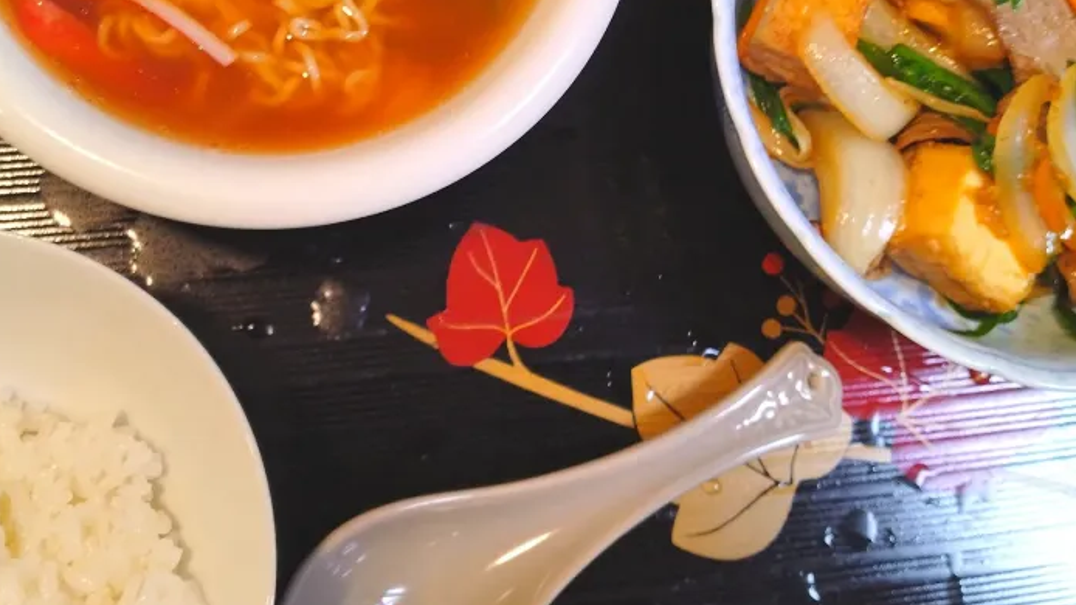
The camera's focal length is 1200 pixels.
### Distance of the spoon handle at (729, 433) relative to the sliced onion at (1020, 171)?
Approximately 8.2 cm.

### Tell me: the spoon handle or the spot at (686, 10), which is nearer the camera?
The spoon handle.

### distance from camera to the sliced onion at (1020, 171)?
Approximately 25.2 cm.

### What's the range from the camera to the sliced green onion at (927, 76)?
Approximately 26.1 cm.

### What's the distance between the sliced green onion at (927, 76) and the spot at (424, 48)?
Approximately 11.0 cm.

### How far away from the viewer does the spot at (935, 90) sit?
Approximately 26.1 cm.

